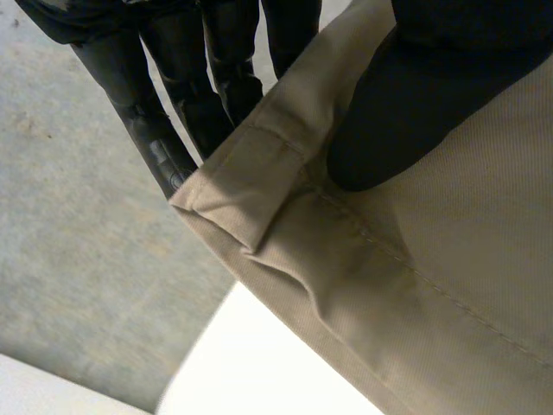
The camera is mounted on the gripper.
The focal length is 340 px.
Depth estimate for the surface at [40, 238], please. (Unit: inches) 20.6
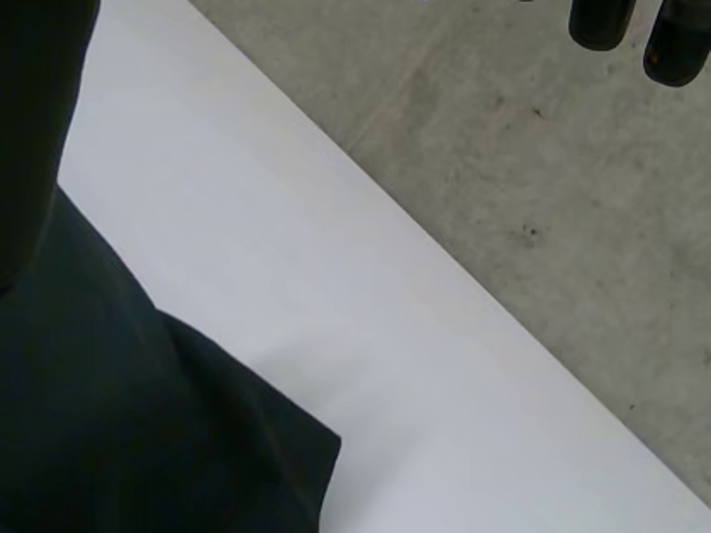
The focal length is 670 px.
Depth estimate for the surface at [416, 437], please. (Unit: inches) 16.1
